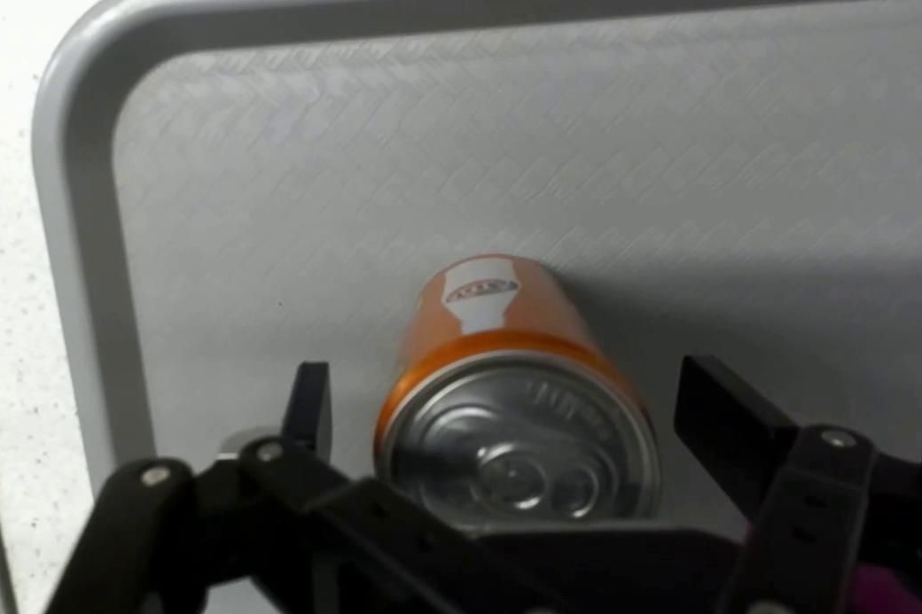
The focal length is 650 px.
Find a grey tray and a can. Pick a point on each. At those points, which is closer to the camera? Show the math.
Grey tray: pixel (693, 153), depth ≈ 20.3 cm
Can: pixel (516, 444), depth ≈ 12.4 cm
Compare the depths: 12.4 < 20.3
Closer: can
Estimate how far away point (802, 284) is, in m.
0.208
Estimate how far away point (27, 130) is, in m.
0.228
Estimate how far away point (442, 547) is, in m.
0.082
